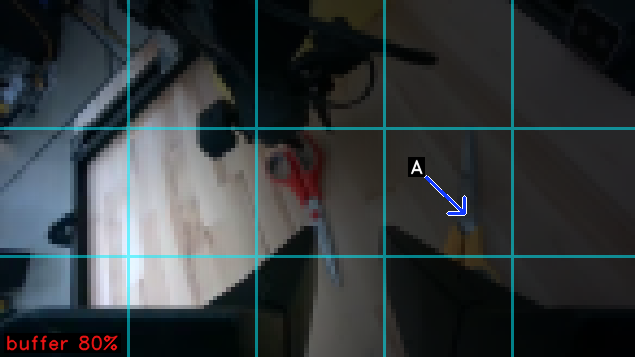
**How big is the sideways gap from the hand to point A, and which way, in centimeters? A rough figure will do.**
Right 12 cm

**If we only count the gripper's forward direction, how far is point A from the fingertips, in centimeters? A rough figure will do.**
~16 cm

